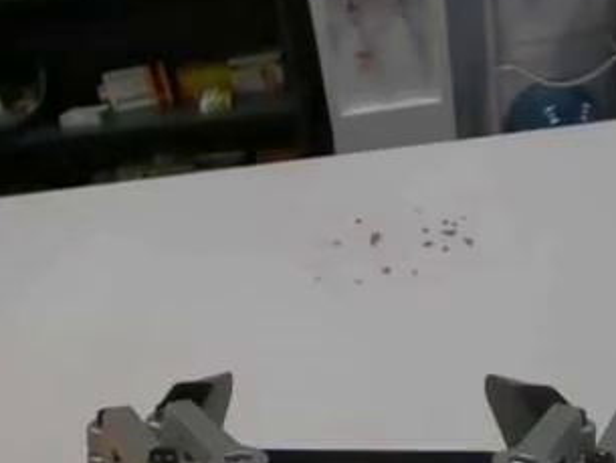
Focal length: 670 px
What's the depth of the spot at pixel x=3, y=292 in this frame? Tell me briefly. The distance between the lens and the spot at pixel x=3, y=292 is 53.8 centimeters.
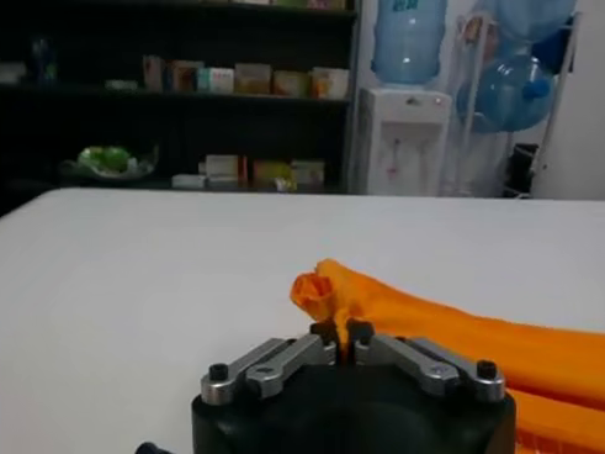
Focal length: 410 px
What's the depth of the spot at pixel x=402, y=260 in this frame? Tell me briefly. The distance between the lens and the spot at pixel x=402, y=260 is 42.4 centimeters.
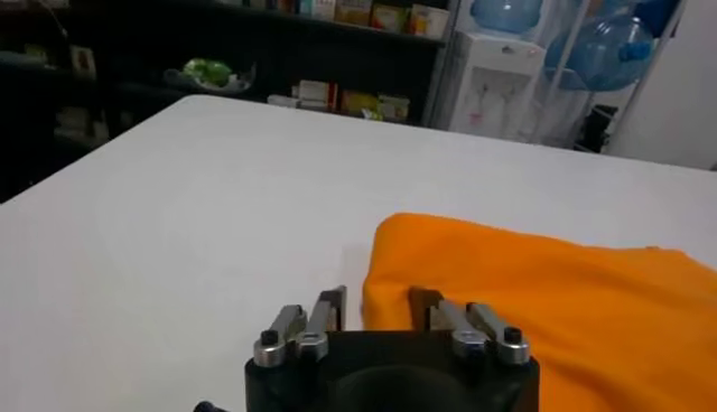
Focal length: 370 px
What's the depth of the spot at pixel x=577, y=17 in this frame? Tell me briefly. The distance between the lens and the spot at pixel x=577, y=17 is 135.8 centimeters.
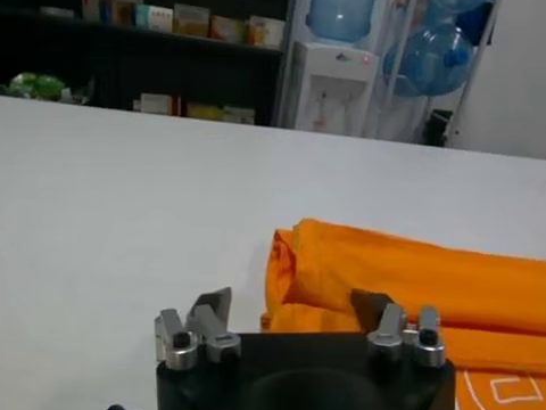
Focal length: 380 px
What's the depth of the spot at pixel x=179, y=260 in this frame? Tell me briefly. The distance between the lens and the spot at pixel x=179, y=260 is 26.0 centimeters.
